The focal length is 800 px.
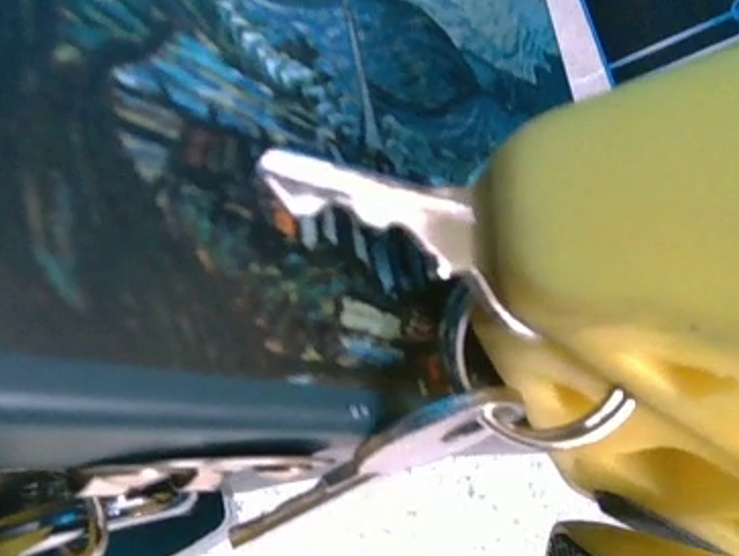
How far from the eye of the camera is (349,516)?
0.18 m

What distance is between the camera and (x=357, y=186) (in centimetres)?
6.1

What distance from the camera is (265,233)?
0.06 meters

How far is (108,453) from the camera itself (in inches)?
2.00

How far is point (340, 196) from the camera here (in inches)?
2.39

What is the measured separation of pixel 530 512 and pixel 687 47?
1.597ft

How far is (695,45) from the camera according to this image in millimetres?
629

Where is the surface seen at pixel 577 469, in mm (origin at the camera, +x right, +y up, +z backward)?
(20, -19, -81)

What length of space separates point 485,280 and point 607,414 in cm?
1.4

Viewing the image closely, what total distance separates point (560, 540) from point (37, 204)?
7.2 cm

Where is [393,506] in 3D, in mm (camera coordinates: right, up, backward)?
(5, -55, -194)

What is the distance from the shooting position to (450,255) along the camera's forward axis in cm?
6.1

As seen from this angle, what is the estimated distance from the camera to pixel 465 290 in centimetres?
6.3

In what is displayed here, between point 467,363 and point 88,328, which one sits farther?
point 467,363

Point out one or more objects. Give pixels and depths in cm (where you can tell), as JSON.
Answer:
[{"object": "key", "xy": [359, 202], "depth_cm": 6.1}, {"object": "box", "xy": [224, 29]}, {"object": "ring", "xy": [571, 418]}]

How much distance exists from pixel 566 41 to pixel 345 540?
16.85 inches

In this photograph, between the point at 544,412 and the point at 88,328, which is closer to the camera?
the point at 88,328
